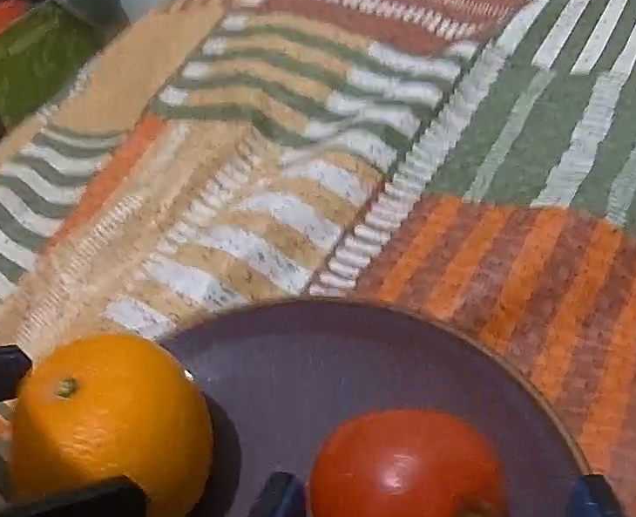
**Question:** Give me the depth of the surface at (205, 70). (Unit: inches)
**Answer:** roughly 13.4 in

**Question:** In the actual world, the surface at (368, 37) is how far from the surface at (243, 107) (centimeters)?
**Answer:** roughly 9.5 cm

